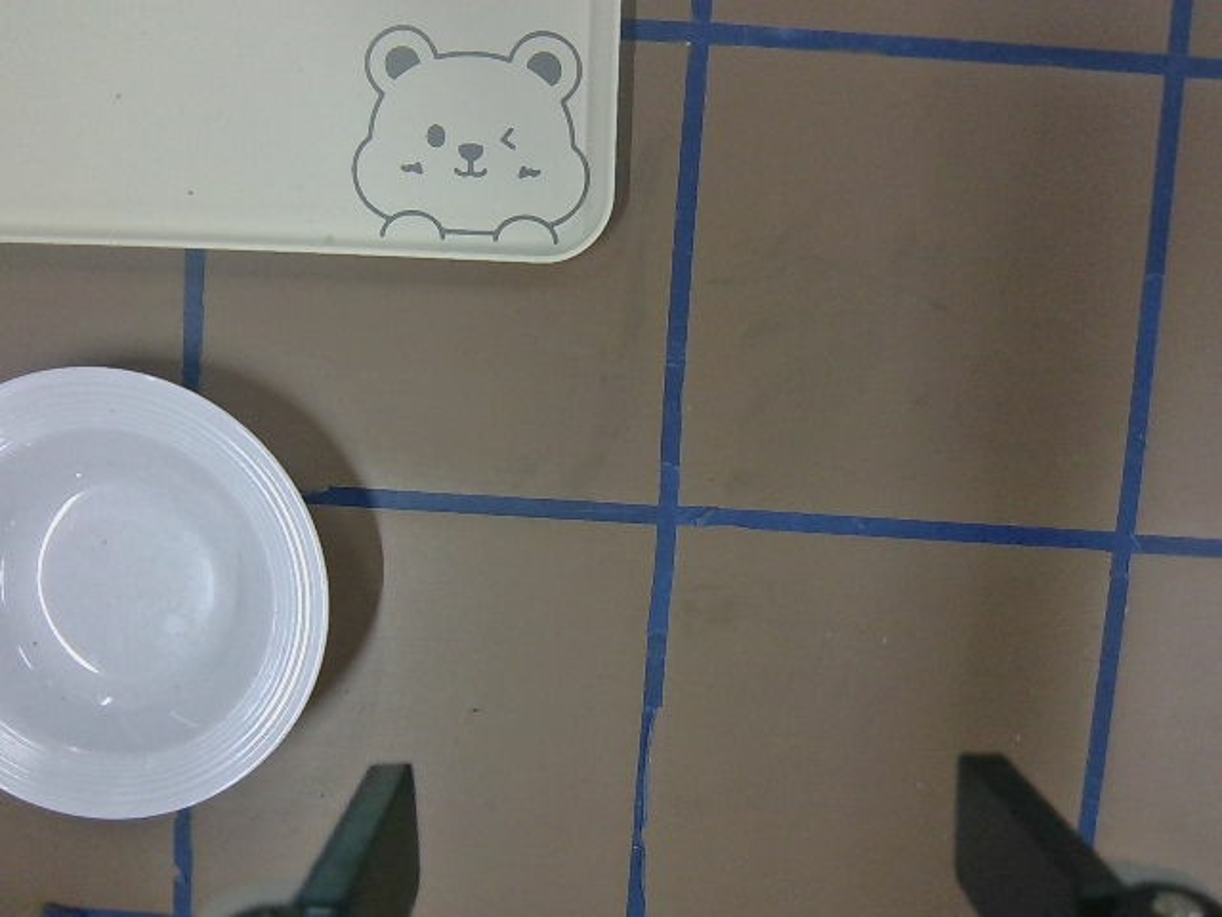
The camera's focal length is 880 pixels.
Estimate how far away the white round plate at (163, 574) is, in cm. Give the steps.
Actual size ≈ 21.7 cm
Edge pixels: (163, 381), (163, 812)
Size in the image = 812 - 381 = 431 px
Distance from the camera = focal length · actual size / size in the image = 880 · 21.7 / 431 = 44.3 cm
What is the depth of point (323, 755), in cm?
46.6
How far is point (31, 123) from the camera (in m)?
0.431
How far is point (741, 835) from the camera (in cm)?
47.1
